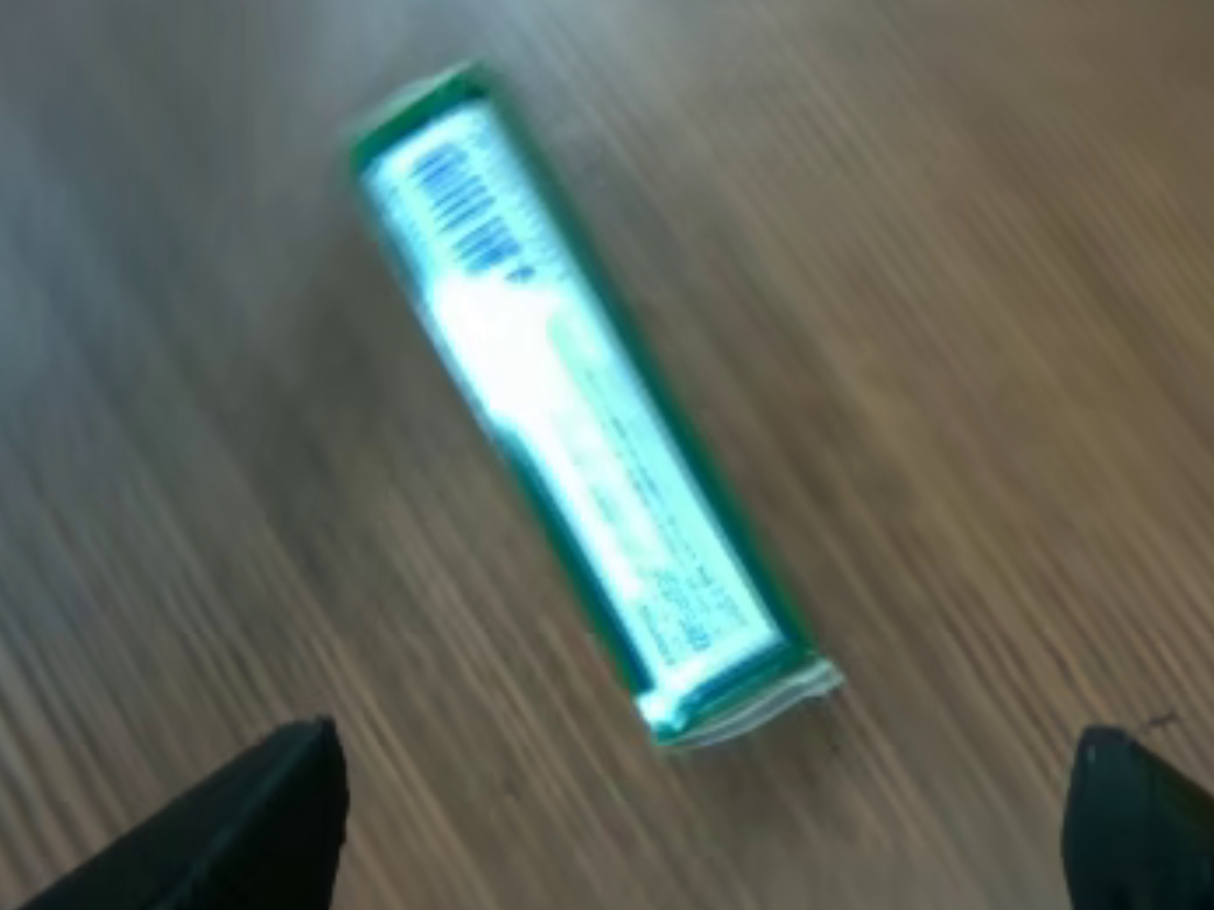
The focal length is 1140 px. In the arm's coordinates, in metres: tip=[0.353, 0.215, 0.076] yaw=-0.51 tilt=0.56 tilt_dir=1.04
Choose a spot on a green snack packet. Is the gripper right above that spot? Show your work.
Green snack packet: at (718, 659)
Going straight down, the gripper lands at: (696, 692)
Offset right in the picture ≈ 0.003 m
Offset up in the picture ≈ 0.004 m
Picture right, in the arm's axes = (cos(yaw), sin(yaw)) = (cos(-0.51), sin(-0.51)) = (0.873, -0.488)
Picture up, in the arm's axes = (-sin(yaw), cos(yaw)) = (0.488, 0.873)
Move = offset right × picture right + offset up × picture up = 0.003 × (0.873, -0.488) + 0.004 × (0.488, 0.873) = (0.005, 0.002) m
New position = tip + move = (0.353, 0.215) + (0.005, 0.002) = (0.358, 0.217) m
Length of the move = √(0.005² + 0.002²) = 0.005 m
Lined up (within 0.02 m)? 0.005 < 0.02, so yes
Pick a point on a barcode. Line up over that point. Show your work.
Barcode: at (477, 232)
Going straight down, the gripper lands at: (696, 692)
Offset right in the picture ≈ -0.030 m
Offset up in the picture ≈ 0.059 m
Picture right, in the arm's axes = (cos(yaw), sin(yaw)) = (cos(-0.51), sin(-0.51)) = (0.873, -0.488)
Picture up, in the arm's axes = (-sin(yaw), cos(yaw)) = (0.488, 0.873)
Move = offset right × picture right + offset up × picture up = -0.030 × (0.873, -0.488) + 0.059 × (0.488, 0.873) = (0.003, 0.066) m
New position = tip + move = (0.353, 0.215) + (0.003, 0.066) = (0.356, 0.281) m
Length of the move = √(0.003² + 0.066²) = 0.066 m
Lined up already (within 0.02 m)? 0.066 ≥ 0.02, so no
